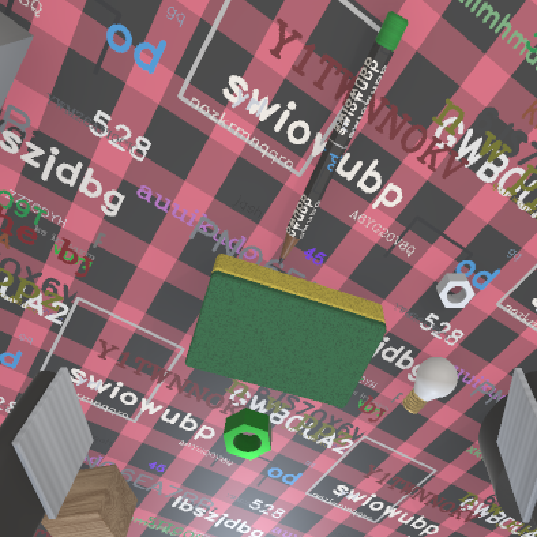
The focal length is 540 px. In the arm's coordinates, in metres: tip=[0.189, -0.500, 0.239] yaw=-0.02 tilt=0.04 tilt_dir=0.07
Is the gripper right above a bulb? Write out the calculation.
Bulb: at (431, 383)
Spot straight below the gripper: (301, 147)
Gap right in the image ≈ 0.080 m
Gap up in the image ≈ -0.145 m
Image right, in the arm's axes = (cos(yaw), sin(yaw)) = (cos(-0.02), sin(-0.02)) = (1.000, -0.020)
Image up, in the arm's axes = (-sin(yaw), cos(yaw)) = (0.020, 1.000)
Move = gap right · image right + gap up · image up = 0.080 · (1.000, -0.020) + (-0.145) · (0.020, 1.000) = (0.077, -0.147) m
Goal = tip + move = (0.189, -0.500) + (0.077, -0.147) = (0.266, -0.647) m
Distance to move = √(0.077² + (-0.147)²) = 0.166 m
Lined up (within 0.02 m)? 0.166 ≥ 0.02, so no
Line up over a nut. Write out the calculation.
Nut: at (458, 297)
Spot straight below the gripper: (301, 147)
Gap right in the image ≈ 0.095 m
Gap up in the image ≈ -0.093 m
Image right, in the arm's axes = (cos(yaw), sin(yaw)) = (cos(-0.02), sin(-0.02)) = (1.000, -0.020)
Image up, in the arm's axes = (-sin(yaw), cos(yaw)) = (0.020, 1.000)
Move = gap right · image right + gap up · image up = 0.095 · (1.000, -0.020) + (-0.093) · (0.020, 1.000) = (0.093, -0.095) m
Goal = tip + move = (0.189, -0.500) + (0.093, -0.095) = (0.282, -0.595) m
Distance to move = √(0.093² + (-0.095)²) = 0.133 m
Already lined up (within 0.02 m)? 0.133 ≥ 0.02, so no
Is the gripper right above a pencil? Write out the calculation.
Pencil: at (345, 127)
Spot straight below the gripper: (301, 147)
Gap right in the image ≈ 0.022 m
Gap up in the image ≈ 0.012 m
Image right, in the arm's axes = (cos(yaw), sin(yaw)) = (cos(-0.02), sin(-0.02)) = (1.000, -0.020)
Image up, in the arm's axes = (-sin(yaw), cos(yaw)) = (0.020, 1.000)
Move = gap right · image right + gap up · image up = 0.022 · (1.000, -0.020) + 0.012 · (0.020, 1.000) = (0.022, 0.012) m
Goal = tip + move = (0.189, -0.500) + (0.022, 0.012) = (0.211, -0.488) m
Distance to move = √(0.022² + 0.012²) = 0.025 m
Lined up (within 0.02 m)? 0.025 ≥ 0.02, so no
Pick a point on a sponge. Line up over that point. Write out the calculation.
Sponge: at (284, 333)
Spot straight below the gripper: (301, 147)
Gap right in the image ≈ -0.014 m
Gap up in the image ≈ -0.101 m
Image right, in the arm's axes = (cos(yaw), sin(yaw)) = (cos(-0.02), sin(-0.02)) = (1.000, -0.020)
Image up, in the arm's axes = (-sin(yaw), cos(yaw)) = (0.020, 1.000)
Move = gap right · image right + gap up · image up = -0.014 · (1.000, -0.020) + (-0.101) · (0.020, 1.000) = (-0.016, -0.101) m
Goal = tip + move = (0.189, -0.500) + (-0.016, -0.101) = (0.173, -0.601) m
Distance to move = √((-0.016)² + (-0.101)²) = 0.102 m
Already lined up (within 0.02 m)? 0.102 ≥ 0.02, so no
